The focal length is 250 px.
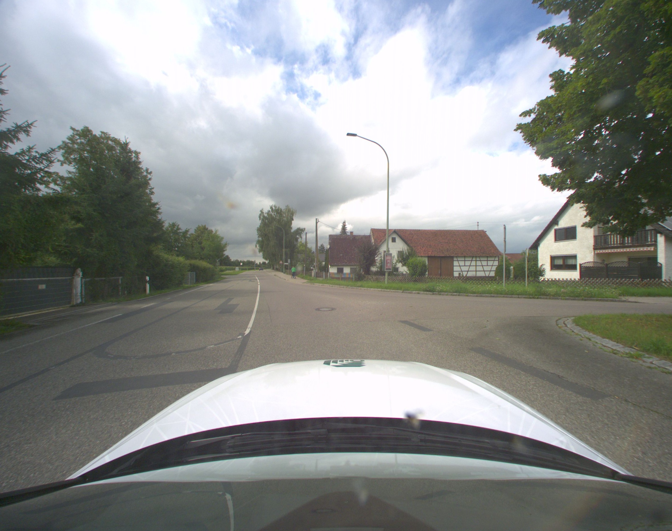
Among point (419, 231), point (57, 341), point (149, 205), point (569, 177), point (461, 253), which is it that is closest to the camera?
point (569, 177)

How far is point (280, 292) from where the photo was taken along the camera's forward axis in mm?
15123

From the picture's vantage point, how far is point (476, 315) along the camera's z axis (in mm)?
7375

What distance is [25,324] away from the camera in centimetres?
778

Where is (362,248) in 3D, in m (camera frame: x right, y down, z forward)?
(2.18, -1.51, 25.10)

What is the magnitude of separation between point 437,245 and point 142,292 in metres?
38.4

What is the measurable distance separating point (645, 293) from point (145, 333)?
22.8m

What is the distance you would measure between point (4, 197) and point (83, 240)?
5.37 m

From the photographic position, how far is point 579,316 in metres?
6.63

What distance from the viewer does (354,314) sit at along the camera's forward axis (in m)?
8.00

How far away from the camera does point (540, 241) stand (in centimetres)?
2683

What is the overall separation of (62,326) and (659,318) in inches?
629

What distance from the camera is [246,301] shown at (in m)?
11.4

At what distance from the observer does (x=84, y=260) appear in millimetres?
12153

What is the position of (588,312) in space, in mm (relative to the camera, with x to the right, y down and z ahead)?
(7864, 1504, 7992)

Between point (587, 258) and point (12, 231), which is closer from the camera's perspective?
point (12, 231)

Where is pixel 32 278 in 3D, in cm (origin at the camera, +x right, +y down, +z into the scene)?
(-1172, 55, 956)

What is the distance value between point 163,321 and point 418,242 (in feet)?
129

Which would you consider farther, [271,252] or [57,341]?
[271,252]

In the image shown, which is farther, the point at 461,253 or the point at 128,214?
the point at 461,253

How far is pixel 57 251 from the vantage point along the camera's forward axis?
1135 cm

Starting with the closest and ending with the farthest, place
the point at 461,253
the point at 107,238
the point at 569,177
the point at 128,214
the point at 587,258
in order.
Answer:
the point at 569,177
the point at 107,238
the point at 128,214
the point at 587,258
the point at 461,253

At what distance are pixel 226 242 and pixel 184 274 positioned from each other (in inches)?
486
